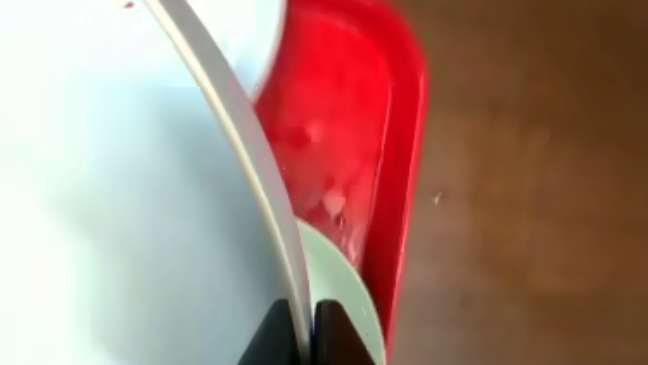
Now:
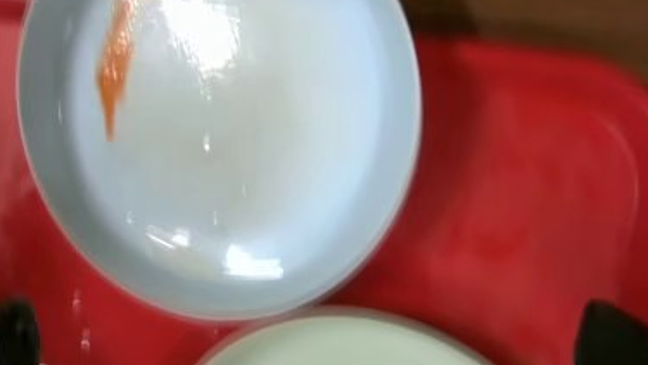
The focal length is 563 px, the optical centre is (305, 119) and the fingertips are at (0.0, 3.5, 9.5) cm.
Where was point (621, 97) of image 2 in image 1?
[389, 22]
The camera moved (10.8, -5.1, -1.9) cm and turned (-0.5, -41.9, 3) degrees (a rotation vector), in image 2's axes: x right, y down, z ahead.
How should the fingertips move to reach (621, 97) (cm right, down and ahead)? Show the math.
Match in image 1: (389, 22)
Lens distortion: small
Without the rotation = (389, 22) rotated by (0.5, 41.9, -3) degrees = (975, -60)
Parallax in x = 975 - 621 = 354 px
Pixels from centre = 975 - 305 = 670 px
Depth = (focal length * move right - pixels from centre * move ahead) / parallax = (563 * 10.8 - 670 * (-1.9)) / 354 = (6080.4 - (-1273)) / 354 = 7353.4 / 354 = 20.8 cm
Right of the camera = (x - centre x) * depth / focal length = (621 - 305) * 20.8 / 563 = 11.7 cm
Down from the camera = (y - centre y) * depth / focal length = (97 - 119) * 20.8 / 563 = -0.8 cm
From the fingertips = (right, down, depth) - fingertips = (11.7, -0.8, 20.8) - (0.0, 3.5, 9.5) = (11.7, -4.3, 11.3) cm
Is that point where the fingertips would close? no
